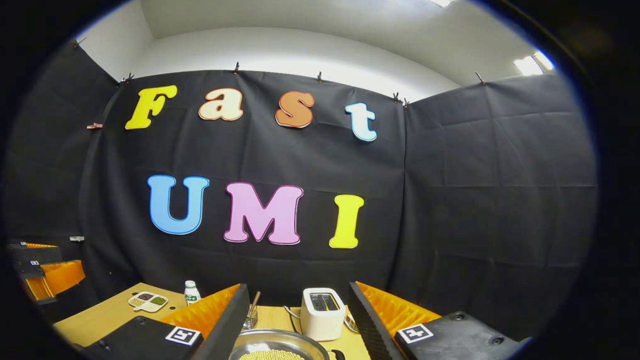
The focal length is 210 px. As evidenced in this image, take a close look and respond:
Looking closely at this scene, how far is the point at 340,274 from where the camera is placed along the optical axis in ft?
3.21

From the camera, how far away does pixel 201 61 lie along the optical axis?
917 mm

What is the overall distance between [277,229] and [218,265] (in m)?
0.37

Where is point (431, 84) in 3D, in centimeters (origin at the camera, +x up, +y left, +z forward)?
(109.5, -112.9, 158.4)

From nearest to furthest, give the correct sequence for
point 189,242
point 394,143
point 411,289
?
point 189,242, point 411,289, point 394,143

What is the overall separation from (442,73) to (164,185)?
2.73m

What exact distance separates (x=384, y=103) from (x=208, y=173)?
3.889 ft

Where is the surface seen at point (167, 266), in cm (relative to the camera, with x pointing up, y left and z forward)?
(-48.6, 77.1, 72.1)

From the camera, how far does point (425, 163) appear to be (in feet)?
3.54

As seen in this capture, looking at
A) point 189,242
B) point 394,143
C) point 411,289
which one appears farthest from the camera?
point 394,143

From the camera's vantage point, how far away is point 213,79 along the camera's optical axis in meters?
0.95

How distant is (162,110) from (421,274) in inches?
68.88

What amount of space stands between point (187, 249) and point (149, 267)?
274 mm

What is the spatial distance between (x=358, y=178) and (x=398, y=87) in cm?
100.7

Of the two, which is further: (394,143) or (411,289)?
(394,143)

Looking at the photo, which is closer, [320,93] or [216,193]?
[216,193]

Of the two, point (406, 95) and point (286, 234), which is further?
point (406, 95)

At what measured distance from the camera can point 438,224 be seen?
92.0 cm

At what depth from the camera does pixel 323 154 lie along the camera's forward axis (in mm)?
1057

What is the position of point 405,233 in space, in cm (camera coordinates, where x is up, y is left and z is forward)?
(-34.7, -51.8, 109.4)

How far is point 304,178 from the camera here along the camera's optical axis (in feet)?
3.31

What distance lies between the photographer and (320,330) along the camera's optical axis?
0.46m

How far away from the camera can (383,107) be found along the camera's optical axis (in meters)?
1.23
